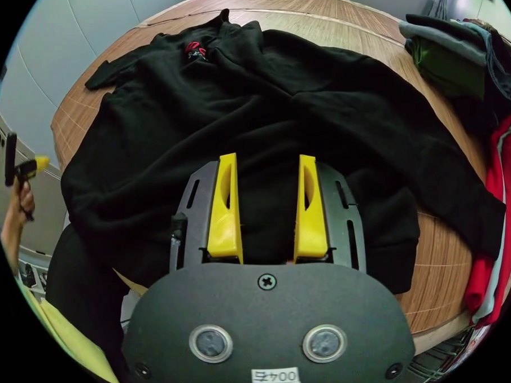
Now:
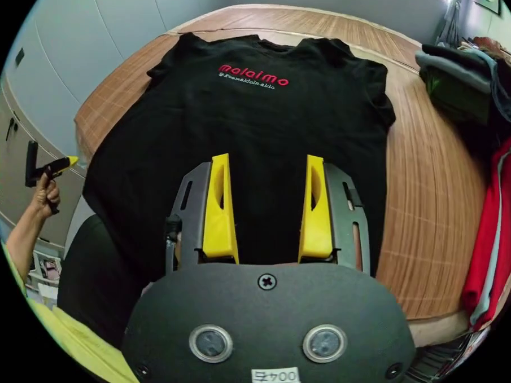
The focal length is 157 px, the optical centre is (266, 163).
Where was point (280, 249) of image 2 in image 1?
hidden
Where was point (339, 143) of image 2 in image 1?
[281, 124]
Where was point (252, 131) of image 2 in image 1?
[174, 118]
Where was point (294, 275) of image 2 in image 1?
on the gripper
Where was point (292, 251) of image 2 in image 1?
hidden
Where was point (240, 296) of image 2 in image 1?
on the gripper
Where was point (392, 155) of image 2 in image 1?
hidden
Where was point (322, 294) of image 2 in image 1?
on the gripper
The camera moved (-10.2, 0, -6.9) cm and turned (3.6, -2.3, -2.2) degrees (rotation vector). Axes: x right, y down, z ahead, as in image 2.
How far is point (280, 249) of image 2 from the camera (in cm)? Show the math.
Same point in image 1: hidden, so can't triangulate
Depth ≈ 19.4 cm
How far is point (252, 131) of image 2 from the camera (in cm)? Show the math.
Same point in image 1: (174, 118)
Lens distortion: too large to triangulate
Depth ≈ 28.8 cm
